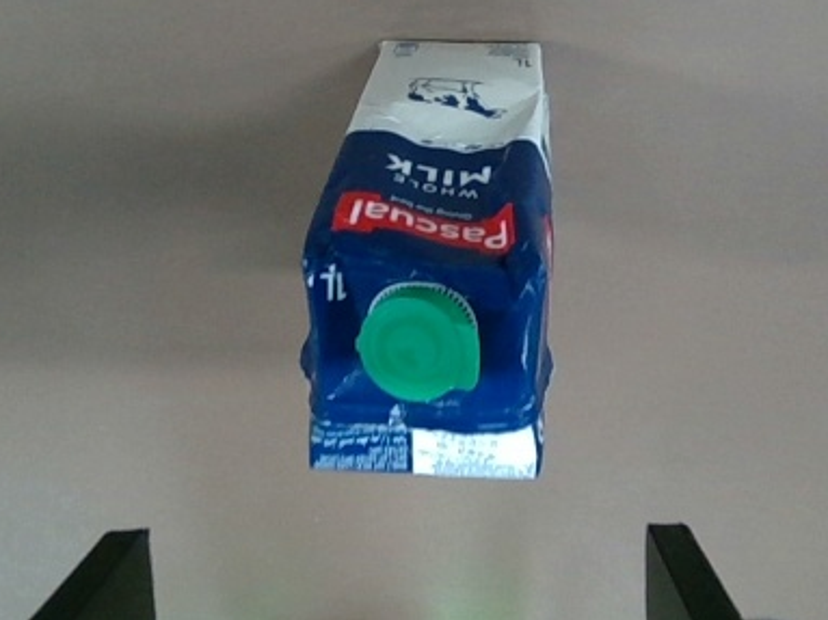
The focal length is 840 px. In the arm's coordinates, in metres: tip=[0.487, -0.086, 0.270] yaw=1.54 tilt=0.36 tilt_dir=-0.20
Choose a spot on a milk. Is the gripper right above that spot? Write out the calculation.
Milk: pixel (426, 286)
Spot straight below the gripper: (427, 339)
Error right in the picture ≈ -0.001 m
Error up in the picture ≈ 0.009 m
Picture right, in the arm's axes = (cos(yaw), sin(yaw)) = (cos(1.54), sin(1.54)) = (0.031, 1.000)
Picture up, in the arm's axes = (-sin(yaw), cos(yaw)) = (-1.000, 0.031)
Move = error right * picture right + error up * picture up = -0.001 * (0.031, 1.000) + 0.009 * (-1.000, 0.031) = (-0.009, -0.001) m
Goal = tip + move = (0.487, -0.086) + (-0.009, -0.001) = (0.478, -0.087) m
Length of the move = sqrt((-0.009)^2 + (-0.001)^2) = 0.009 m
Lined up (within 0.02 m)? 0.009 < 0.02, so yes
